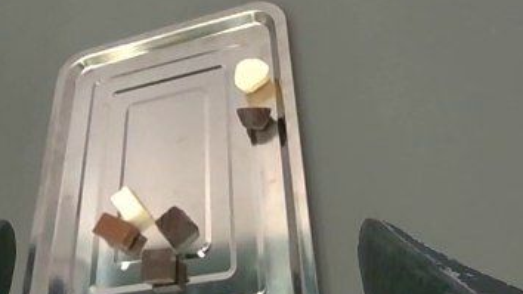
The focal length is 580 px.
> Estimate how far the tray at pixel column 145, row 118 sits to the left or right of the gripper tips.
4.9 centimetres to the left.
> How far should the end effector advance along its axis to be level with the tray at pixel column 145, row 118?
Approximately 31.7 centimetres.
